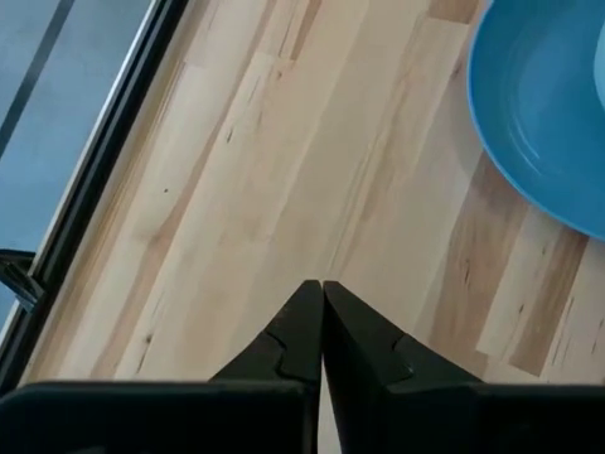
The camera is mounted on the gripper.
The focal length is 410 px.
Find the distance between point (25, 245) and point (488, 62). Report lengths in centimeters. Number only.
174
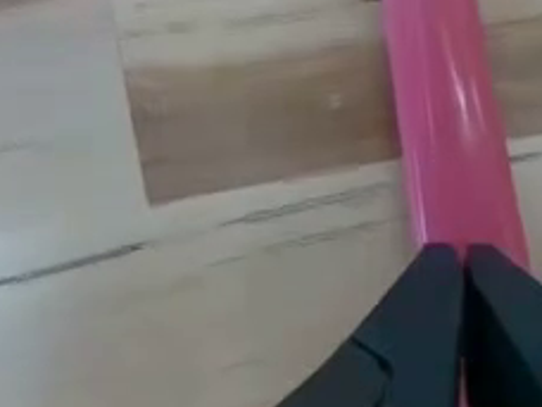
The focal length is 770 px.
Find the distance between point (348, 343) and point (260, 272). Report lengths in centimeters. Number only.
5
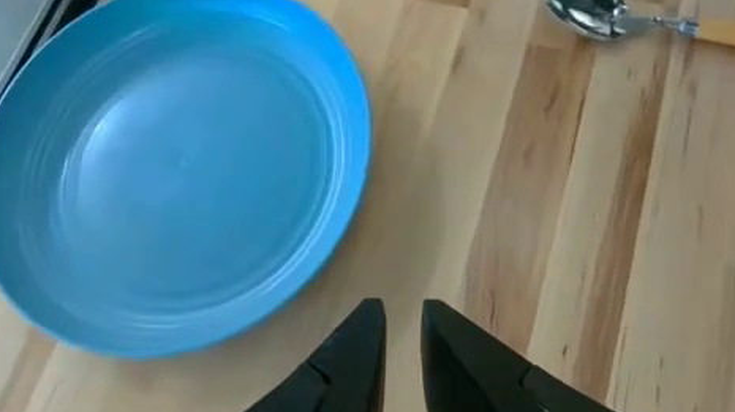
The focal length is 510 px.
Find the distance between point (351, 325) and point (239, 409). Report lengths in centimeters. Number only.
22
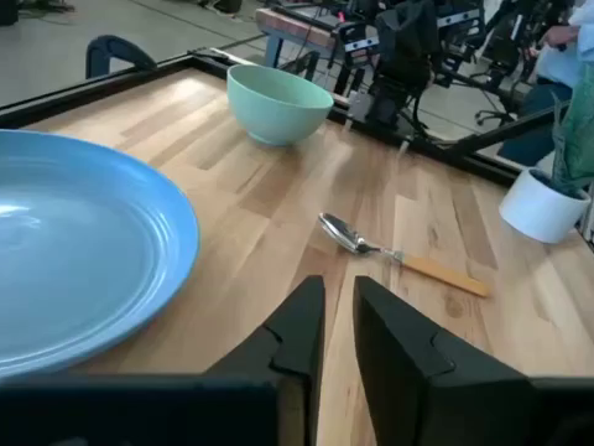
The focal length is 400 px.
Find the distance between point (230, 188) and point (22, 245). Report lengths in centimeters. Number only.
20
